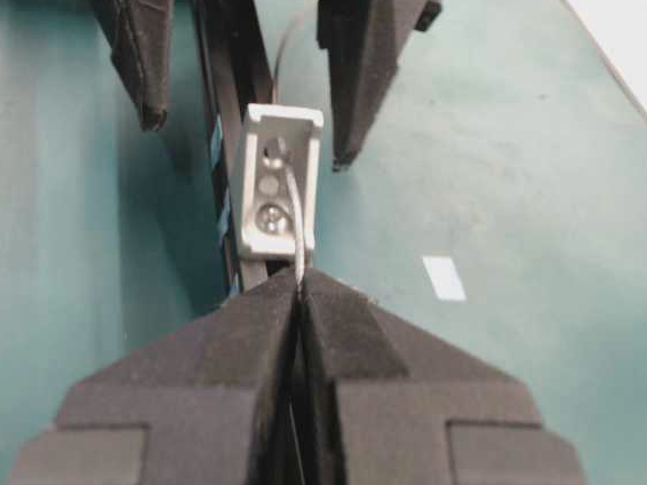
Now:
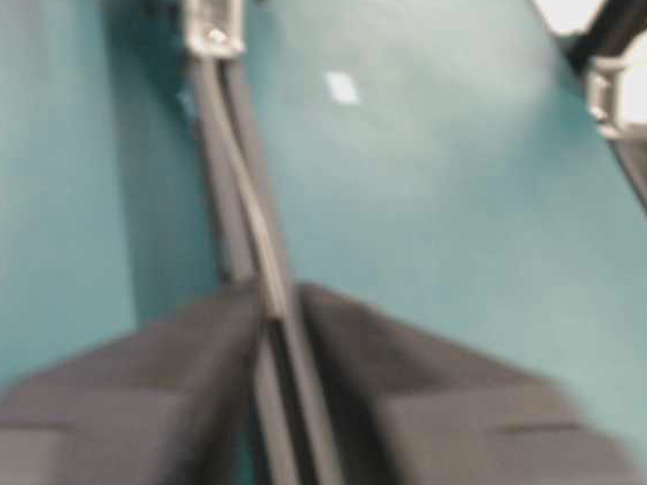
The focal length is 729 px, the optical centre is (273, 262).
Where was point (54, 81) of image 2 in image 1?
[48, 271]
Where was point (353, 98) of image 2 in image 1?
[459, 293]
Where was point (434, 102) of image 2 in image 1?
[570, 301]
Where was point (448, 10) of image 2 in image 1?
[572, 171]
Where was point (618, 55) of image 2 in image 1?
out of view
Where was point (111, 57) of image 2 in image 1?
[131, 235]
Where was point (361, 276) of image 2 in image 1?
out of view
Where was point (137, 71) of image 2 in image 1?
[165, 256]
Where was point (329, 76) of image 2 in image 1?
[428, 263]
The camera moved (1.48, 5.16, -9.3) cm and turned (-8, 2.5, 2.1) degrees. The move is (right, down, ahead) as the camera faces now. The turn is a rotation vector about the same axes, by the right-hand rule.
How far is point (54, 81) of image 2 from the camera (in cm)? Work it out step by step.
Same point in image 1: (48, 271)
Lens distortion: small
With the camera's turn undone = (48, 271) rotated by (8, -2.5, -2.1) degrees = (9, 177)
Disparity in y = 177 - 81 = 96 px
Pixels from centre = 177 - 262 = -85 px
Depth = (focal length · move down - pixels from centre · move ahead) / disparity = (729 · 5.16 - (-85) · (-9.3)) / 96 = (3761.64 - 790.5) / 96 = 2971.14 / 96 = 30.9 cm
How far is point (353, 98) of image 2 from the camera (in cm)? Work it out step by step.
Same point in image 1: (459, 293)
Lens distortion: small
With the camera's turn undone = (459, 293) rotated by (8, -2.5, -2.1) degrees = (425, 185)
Disparity in y = 185 - 98 = 87 px
Pixels from centre = 185 - 262 = -77 px
Depth = (focal length · move down - pixels from centre · move ahead) / disparity = (729 · 5.16 - (-77) · (-9.3)) / 87 = (3761.64 - 716.1) / 87 = 3045.54 / 87 = 35.0 cm
